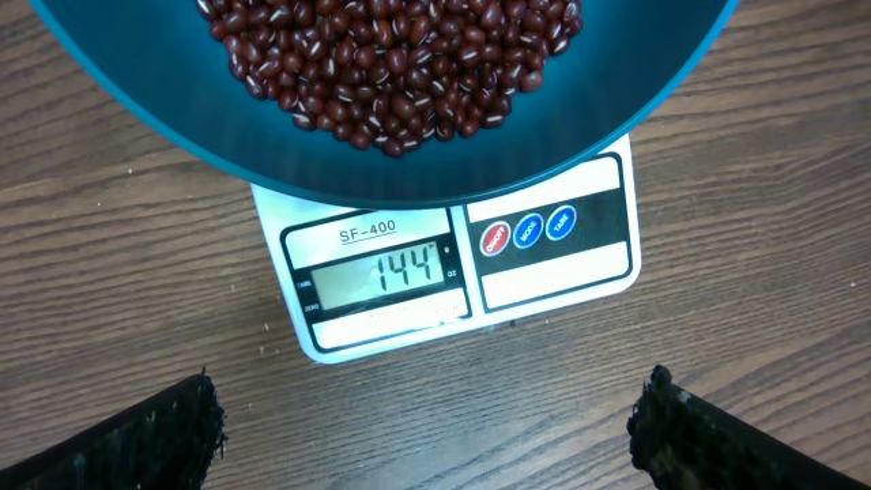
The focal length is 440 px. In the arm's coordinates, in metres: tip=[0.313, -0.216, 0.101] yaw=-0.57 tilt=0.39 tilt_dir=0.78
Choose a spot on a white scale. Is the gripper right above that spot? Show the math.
White scale: pixel (400, 278)
Spot straight below the gripper: (415, 308)
Error right in the picture: about -0.006 m
Error up in the picture: about 0.014 m
Picture right, in the arm's axes = (cos(yaw), sin(yaw)) = (cos(-0.57), sin(-0.57)) = (0.842, -0.540)
Picture up, in the arm's axes = (-sin(yaw), cos(yaw)) = (0.540, 0.842)
Move = error right * picture right + error up * picture up = -0.006 * (0.842, -0.540) + 0.014 * (0.540, 0.842) = (0.003, 0.015) m
New position = tip + move = (0.313, -0.216) + (0.003, 0.015) = (0.316, -0.201) m
Distance to move = sqrt(0.003^2 + 0.015^2) = 0.015 m
Lined up (within 0.02 m)? 0.015 < 0.02, so yes
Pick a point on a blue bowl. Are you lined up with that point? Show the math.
Blue bowl: pixel (140, 42)
Spot straight below the gripper: (415, 308)
Error right in the picture: about -0.072 m
Error up in the picture: about 0.082 m
Picture right, in the arm's axes = (cos(yaw), sin(yaw)) = (cos(-0.57), sin(-0.57)) = (0.842, -0.540)
Picture up, in the arm's axes = (-sin(yaw), cos(yaw)) = (0.540, 0.842)
Move = error right * picture right + error up * picture up = -0.072 * (0.842, -0.540) + 0.082 * (0.540, 0.842) = (-0.016, 0.108) m
New position = tip + move = (0.313, -0.216) + (-0.016, 0.108) = (0.297, -0.108) m
Distance to move = sqrt((-0.016)^2 + 0.108^2) = 0.109 m
Lined up (within 0.02 m)? 0.109 >= 0.02, so no
